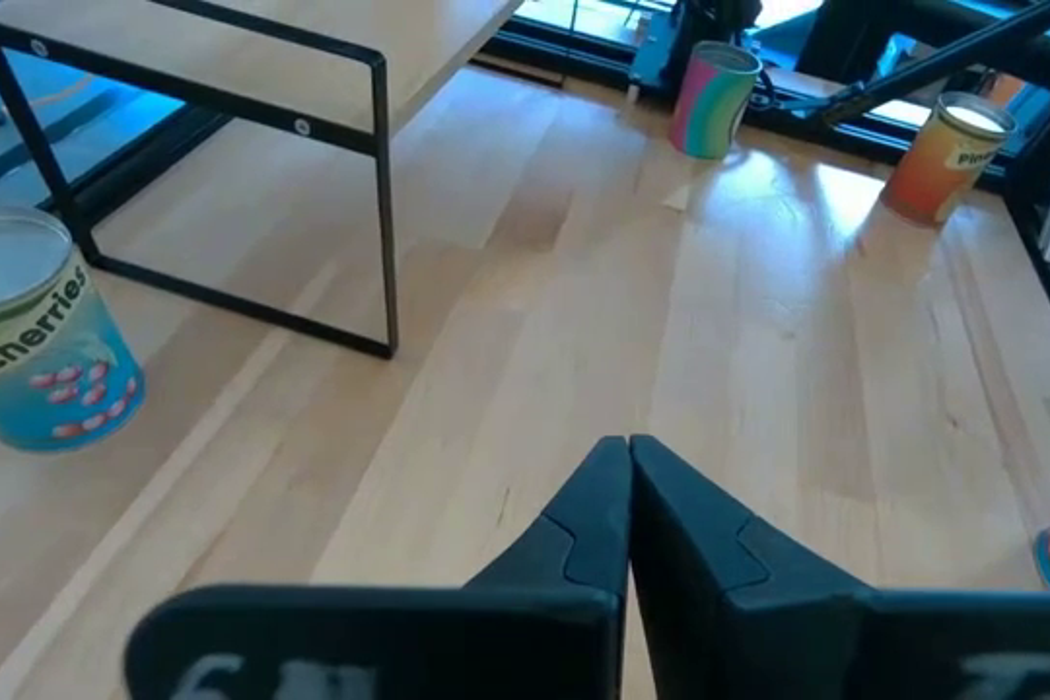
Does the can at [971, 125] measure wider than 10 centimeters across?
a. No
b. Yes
a.
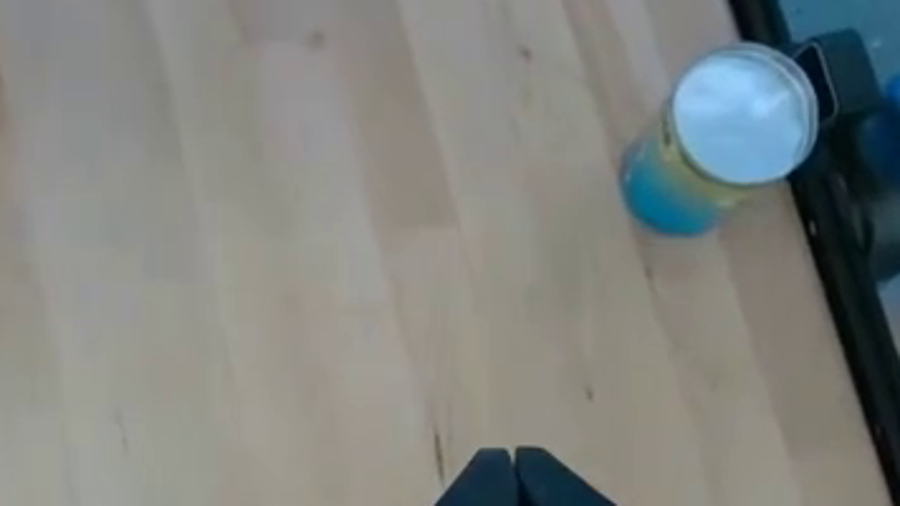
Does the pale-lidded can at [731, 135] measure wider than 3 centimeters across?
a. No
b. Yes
b.
